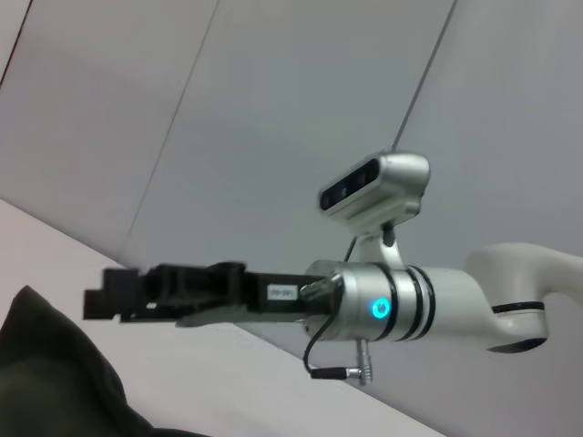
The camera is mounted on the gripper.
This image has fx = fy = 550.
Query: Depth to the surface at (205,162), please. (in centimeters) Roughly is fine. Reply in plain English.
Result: From the lens, the surface at (205,162) is about 94cm away.
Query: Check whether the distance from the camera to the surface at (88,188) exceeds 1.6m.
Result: No
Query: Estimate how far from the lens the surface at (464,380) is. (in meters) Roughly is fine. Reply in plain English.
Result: From the lens, the surface at (464,380) is about 0.80m away.
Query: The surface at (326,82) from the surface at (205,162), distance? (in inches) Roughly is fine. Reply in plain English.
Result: Between the surface at (326,82) and the surface at (205,162), the distance is 9in.
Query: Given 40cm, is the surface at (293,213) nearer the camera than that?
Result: No
